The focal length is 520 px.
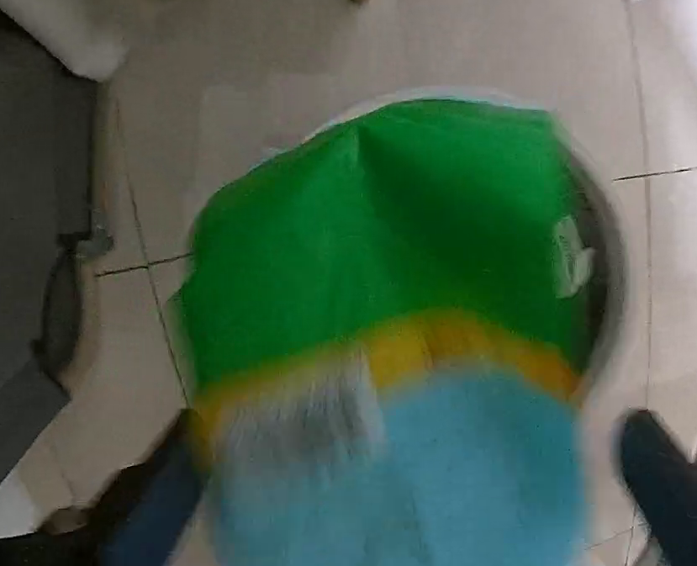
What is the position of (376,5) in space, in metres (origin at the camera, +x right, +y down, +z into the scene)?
(0.022, -0.284, 0.482)

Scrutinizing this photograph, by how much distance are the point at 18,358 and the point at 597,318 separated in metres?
0.458

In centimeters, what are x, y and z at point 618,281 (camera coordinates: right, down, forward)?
(17.1, 0.0, 30.1)

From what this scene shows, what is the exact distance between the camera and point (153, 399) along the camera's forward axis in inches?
22.52

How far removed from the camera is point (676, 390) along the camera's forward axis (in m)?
0.667

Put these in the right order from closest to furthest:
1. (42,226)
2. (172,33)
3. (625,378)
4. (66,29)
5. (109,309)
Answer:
(66,29) → (42,226) → (172,33) → (109,309) → (625,378)

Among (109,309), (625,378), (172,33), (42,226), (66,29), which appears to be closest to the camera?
(66,29)

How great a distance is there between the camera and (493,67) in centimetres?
51.3

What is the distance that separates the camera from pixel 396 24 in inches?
19.30

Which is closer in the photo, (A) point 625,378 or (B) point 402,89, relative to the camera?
(B) point 402,89

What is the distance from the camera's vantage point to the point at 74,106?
42.1cm

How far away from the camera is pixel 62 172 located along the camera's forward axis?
0.426 meters

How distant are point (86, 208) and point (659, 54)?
0.687 m

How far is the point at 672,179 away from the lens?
571 millimetres

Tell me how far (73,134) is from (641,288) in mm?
687

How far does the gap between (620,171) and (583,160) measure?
35.0cm

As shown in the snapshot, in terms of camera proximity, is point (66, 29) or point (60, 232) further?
point (60, 232)

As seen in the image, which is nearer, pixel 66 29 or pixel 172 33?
pixel 66 29

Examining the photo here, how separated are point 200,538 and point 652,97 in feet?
2.702

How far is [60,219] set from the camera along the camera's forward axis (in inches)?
17.27

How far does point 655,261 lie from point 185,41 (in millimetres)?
624

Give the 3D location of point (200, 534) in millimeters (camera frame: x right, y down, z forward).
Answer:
(-207, 338, 630)

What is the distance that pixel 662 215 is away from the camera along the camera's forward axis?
58.4cm
